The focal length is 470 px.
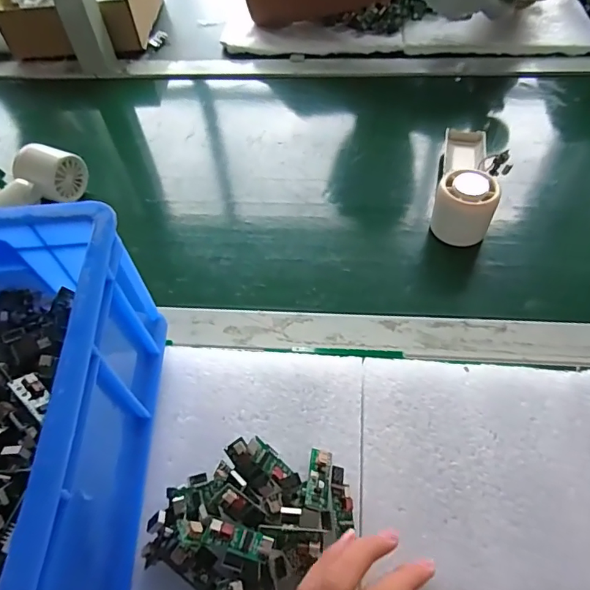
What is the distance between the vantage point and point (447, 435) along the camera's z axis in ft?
1.05

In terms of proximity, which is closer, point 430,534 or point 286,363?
point 430,534

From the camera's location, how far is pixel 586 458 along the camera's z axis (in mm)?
306

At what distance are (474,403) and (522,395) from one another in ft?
0.12

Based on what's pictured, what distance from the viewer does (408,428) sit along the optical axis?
1.057ft

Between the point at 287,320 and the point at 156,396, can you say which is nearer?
the point at 156,396

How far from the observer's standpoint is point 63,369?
22.7 cm

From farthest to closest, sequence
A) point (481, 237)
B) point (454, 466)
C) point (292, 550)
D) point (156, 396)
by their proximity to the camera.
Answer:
point (481, 237) > point (156, 396) > point (454, 466) > point (292, 550)

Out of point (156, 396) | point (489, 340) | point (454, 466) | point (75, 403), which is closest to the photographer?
point (75, 403)

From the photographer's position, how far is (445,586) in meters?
0.27

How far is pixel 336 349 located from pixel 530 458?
16.3 cm

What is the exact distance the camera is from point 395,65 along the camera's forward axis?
0.69m

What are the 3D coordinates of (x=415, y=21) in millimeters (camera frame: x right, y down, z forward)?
(184, -417, 715)

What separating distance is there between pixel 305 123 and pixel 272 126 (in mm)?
79

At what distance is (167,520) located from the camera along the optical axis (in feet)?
0.92

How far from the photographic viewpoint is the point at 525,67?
0.67 m

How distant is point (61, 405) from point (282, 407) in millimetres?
160

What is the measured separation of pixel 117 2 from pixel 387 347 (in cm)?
63.3

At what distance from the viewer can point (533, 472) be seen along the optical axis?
0.992 feet

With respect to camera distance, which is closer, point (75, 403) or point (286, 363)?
point (75, 403)

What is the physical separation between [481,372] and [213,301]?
0.24 meters

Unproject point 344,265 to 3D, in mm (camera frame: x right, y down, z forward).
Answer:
(48, -29, 458)

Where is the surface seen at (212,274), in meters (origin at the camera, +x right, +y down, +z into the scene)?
(-0.081, -0.020, 0.462)
